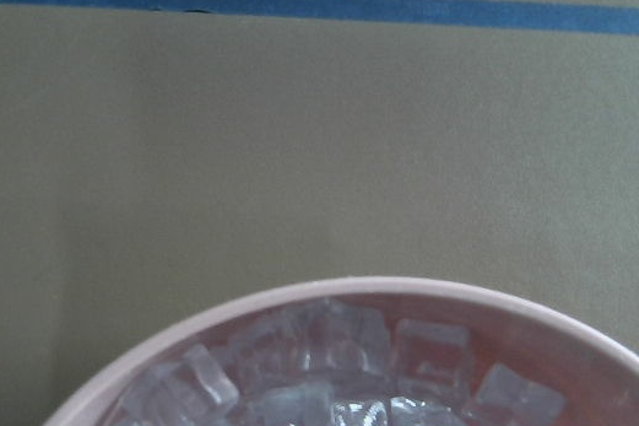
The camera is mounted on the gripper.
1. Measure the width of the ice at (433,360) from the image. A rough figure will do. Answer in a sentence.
I'd estimate 26 mm.
